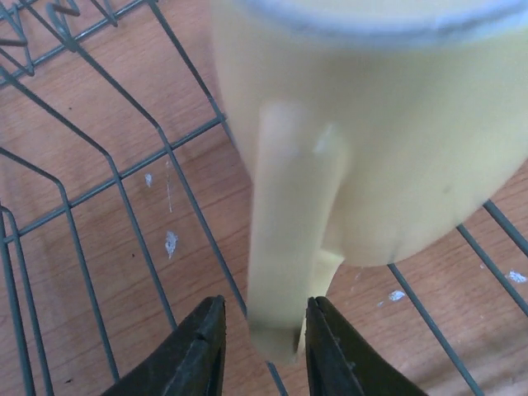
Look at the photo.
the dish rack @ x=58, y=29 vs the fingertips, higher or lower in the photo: higher
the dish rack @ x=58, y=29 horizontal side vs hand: left
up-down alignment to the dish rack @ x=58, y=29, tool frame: 3.4 inches up
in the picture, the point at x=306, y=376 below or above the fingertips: below
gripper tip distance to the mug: 2.9 inches
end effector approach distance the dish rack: 6.8 inches
